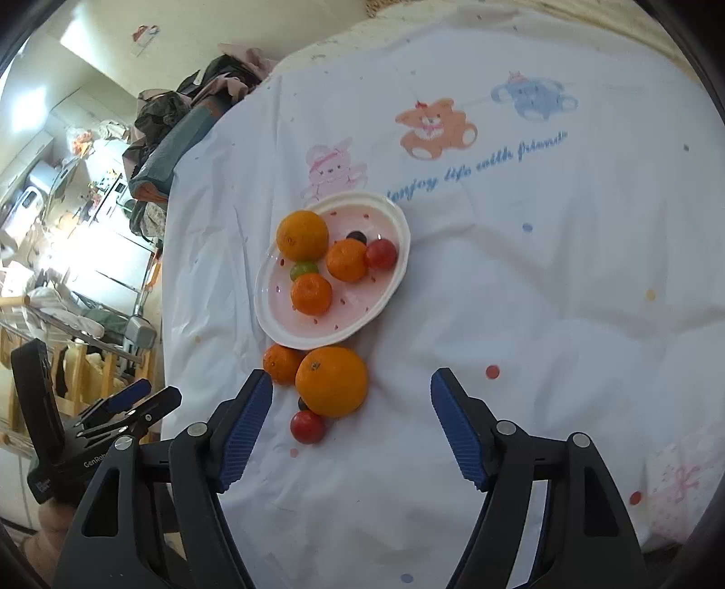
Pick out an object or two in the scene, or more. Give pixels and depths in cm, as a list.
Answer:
- pink plate (277, 313): 31.6 cm

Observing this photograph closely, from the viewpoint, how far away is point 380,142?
1.146ft

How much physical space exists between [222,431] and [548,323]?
215 mm

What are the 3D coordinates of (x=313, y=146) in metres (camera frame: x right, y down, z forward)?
(-0.066, -0.270, 0.431)

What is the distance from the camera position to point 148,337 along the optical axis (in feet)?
5.071

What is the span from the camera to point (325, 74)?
549 millimetres

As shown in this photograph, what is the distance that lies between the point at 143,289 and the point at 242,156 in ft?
7.423

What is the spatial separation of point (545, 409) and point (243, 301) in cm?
34.9

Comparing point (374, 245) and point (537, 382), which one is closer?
point (537, 382)

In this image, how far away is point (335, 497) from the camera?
194 millimetres

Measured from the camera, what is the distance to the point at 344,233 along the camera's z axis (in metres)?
0.328

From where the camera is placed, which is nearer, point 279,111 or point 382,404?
point 382,404

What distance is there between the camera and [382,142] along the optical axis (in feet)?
1.138

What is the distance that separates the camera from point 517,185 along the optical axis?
225 millimetres

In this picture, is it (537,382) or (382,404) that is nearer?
(537,382)

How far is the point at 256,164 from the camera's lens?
48.5cm

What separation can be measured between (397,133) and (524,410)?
364mm

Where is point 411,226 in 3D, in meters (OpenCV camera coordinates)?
(0.062, -0.077, 0.276)
